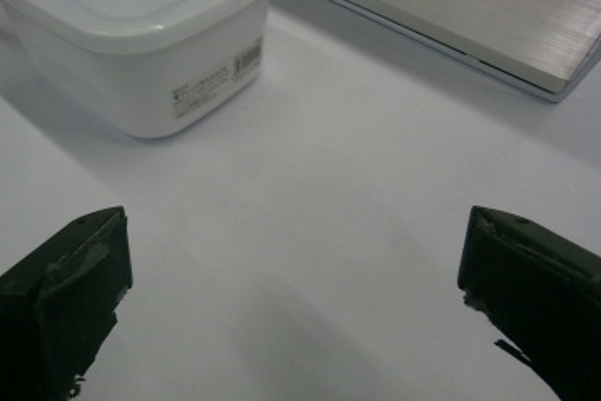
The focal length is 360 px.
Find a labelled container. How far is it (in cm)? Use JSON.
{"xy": [149, 59], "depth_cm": 14.9}
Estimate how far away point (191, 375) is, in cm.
12.9
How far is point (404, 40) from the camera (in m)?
0.26
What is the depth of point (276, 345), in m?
0.14
